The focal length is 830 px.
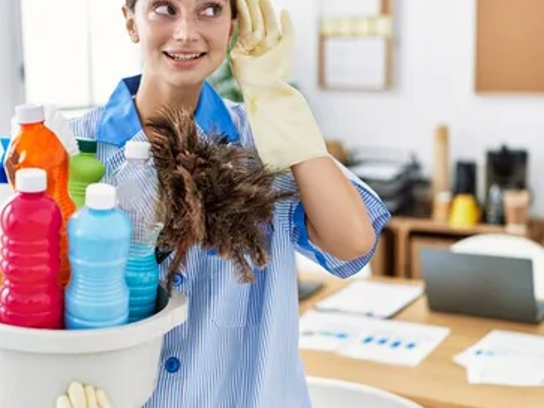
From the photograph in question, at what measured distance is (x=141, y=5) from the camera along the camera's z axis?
3.31 ft

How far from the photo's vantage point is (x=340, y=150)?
3.53m

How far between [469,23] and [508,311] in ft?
5.54

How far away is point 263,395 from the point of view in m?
1.04

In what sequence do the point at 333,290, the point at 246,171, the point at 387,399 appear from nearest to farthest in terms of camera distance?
1. the point at 246,171
2. the point at 387,399
3. the point at 333,290

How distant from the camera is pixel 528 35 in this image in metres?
3.21

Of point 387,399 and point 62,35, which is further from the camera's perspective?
point 62,35

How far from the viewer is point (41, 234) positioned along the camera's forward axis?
0.78m

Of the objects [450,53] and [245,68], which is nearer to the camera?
[245,68]

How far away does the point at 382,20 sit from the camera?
3.48m

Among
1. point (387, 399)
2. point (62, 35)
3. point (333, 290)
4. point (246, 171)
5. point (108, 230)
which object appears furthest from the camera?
point (62, 35)

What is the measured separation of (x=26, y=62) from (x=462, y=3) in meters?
1.72

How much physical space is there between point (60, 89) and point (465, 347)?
6.29 ft

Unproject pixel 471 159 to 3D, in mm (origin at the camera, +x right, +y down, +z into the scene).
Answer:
(814, -181, 3399)

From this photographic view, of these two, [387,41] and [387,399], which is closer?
[387,399]

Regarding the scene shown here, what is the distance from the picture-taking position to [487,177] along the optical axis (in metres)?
3.25

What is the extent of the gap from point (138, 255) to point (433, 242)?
2.49 meters

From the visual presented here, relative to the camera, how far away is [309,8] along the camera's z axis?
3629 mm

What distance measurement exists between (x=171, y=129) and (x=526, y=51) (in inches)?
102

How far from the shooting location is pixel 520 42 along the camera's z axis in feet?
10.6

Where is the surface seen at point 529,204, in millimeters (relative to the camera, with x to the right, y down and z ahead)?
(1017, 2, 3294)

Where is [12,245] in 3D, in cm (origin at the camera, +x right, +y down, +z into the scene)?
(-24, 4, 78)

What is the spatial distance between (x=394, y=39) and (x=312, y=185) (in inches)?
104
